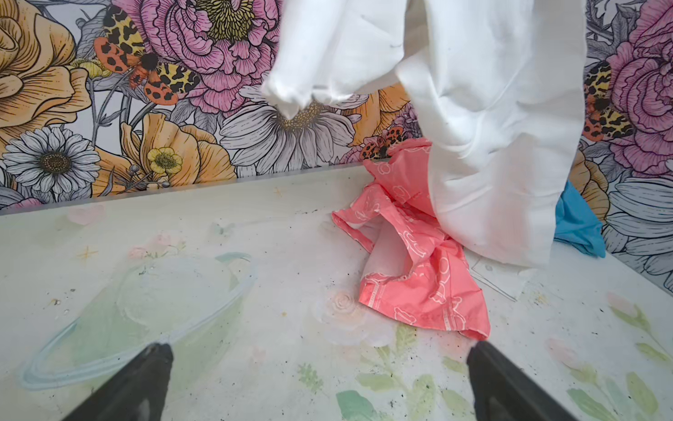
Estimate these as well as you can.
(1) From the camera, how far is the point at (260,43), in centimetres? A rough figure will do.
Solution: Around 54cm.
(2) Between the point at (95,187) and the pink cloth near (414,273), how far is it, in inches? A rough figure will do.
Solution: Around 23in.
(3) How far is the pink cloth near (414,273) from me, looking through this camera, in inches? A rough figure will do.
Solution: Around 18in.
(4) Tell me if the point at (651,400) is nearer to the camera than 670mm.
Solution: Yes.
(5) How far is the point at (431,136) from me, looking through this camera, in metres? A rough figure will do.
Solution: Around 0.31m.
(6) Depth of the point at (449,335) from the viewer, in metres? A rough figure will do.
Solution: Around 0.45m.
